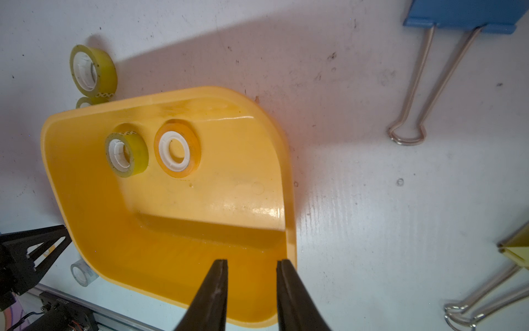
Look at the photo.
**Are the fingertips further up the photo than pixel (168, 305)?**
Yes.

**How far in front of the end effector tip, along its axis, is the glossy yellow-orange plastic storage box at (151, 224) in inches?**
5.0 inches.

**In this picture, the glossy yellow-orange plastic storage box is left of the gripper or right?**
Left.

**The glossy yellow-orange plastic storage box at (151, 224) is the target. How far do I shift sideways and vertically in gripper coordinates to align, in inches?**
Left: 5.7 inches, down: 3.6 inches.

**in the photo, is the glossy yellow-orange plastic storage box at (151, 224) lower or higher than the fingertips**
Higher.

